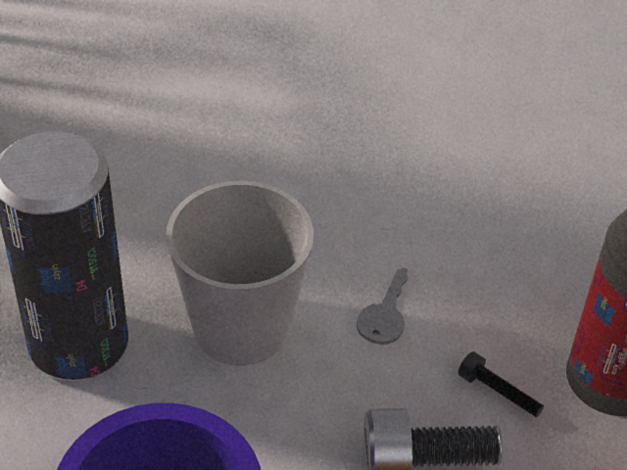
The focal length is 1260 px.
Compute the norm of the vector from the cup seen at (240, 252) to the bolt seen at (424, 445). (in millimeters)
roughly 149 mm
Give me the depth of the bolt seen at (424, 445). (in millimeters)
roughly 609 mm
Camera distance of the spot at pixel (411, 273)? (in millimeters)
roughly 716 mm
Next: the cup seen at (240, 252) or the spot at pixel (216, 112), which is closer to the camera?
the cup seen at (240, 252)
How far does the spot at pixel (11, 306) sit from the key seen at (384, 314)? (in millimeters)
roughly 204 mm
